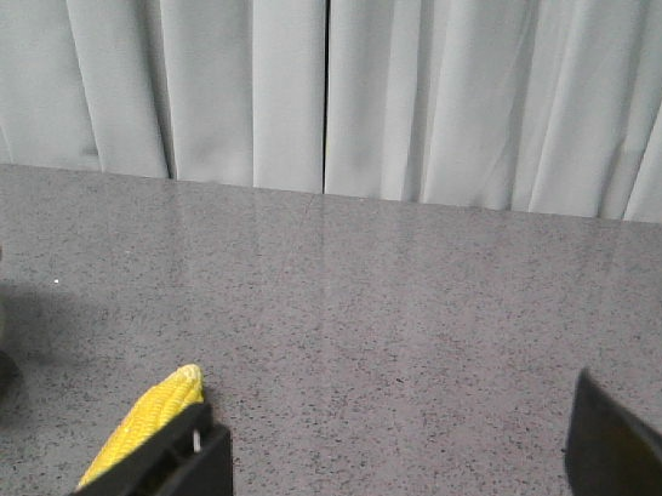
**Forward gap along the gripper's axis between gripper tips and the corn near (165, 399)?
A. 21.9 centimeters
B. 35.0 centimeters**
A

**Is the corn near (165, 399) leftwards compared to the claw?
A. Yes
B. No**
A

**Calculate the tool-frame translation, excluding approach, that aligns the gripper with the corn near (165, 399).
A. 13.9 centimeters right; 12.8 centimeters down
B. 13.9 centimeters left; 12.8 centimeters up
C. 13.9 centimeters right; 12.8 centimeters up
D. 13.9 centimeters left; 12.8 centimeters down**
D

